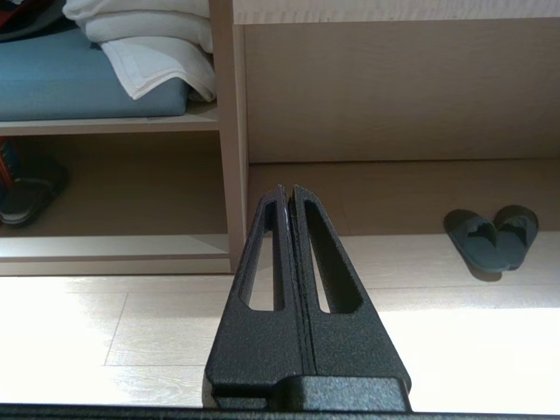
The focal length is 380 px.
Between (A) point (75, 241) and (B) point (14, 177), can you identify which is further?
(B) point (14, 177)

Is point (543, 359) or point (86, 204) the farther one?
point (86, 204)

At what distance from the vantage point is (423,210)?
1.180 metres

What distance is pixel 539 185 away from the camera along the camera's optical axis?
1280 millimetres

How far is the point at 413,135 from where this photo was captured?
132.9cm

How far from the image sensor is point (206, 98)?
74.9 centimetres

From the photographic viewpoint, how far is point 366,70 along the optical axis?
1.186m

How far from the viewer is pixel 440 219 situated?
3.780ft

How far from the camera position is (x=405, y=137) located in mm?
1334

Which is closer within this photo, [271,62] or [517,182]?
[271,62]

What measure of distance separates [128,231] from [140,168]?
0.988 ft

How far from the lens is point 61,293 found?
90.9cm

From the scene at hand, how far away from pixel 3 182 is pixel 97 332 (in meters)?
0.513

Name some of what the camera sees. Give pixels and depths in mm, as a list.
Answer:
- shoe shelf (73, 247): 930 mm
- slippers (491, 237): 1038 mm
- floor (54, 326): 842 mm

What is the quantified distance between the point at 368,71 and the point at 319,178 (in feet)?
1.192

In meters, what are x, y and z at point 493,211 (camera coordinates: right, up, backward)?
(0.637, -0.004, -1.179)

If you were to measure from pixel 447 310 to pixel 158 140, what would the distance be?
983 mm

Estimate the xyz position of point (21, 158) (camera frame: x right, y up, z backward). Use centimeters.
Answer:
(-76.5, 15.4, -108.0)
